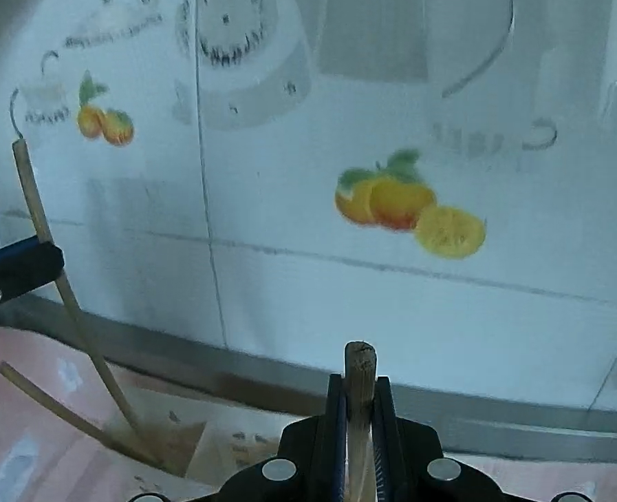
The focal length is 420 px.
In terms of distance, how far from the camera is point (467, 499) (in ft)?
0.21

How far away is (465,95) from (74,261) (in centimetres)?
38.6

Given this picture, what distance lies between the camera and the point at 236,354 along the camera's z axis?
1.223ft

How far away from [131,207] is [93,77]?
0.376 feet

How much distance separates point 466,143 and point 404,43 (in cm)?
6.9

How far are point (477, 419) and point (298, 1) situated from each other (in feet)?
1.09

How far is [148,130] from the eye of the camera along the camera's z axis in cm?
29.5

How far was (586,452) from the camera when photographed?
0.910 ft

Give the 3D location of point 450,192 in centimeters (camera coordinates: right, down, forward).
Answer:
(8.7, -3.7, 25.0)

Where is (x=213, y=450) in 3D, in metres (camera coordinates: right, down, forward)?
(-0.071, 0.141, 0.275)

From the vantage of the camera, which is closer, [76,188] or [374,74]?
[374,74]

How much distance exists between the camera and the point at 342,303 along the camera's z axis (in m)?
0.31

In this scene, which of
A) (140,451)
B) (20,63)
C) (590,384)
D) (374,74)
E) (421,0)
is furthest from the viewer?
(20,63)

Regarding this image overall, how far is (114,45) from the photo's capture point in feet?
0.89

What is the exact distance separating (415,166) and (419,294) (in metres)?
0.09

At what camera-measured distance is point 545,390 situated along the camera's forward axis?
0.29 meters

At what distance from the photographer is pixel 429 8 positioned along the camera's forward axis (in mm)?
203

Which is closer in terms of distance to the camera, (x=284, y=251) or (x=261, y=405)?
(x=284, y=251)

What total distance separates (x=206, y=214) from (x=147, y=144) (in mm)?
72

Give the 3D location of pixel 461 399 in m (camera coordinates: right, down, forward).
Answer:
(0.124, 0.122, 0.316)

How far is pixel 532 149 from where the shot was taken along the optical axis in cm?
22.1

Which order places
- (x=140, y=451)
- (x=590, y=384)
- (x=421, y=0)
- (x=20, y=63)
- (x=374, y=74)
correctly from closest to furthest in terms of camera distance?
(x=421, y=0) → (x=374, y=74) → (x=140, y=451) → (x=590, y=384) → (x=20, y=63)

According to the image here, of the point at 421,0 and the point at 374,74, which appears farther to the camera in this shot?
the point at 374,74
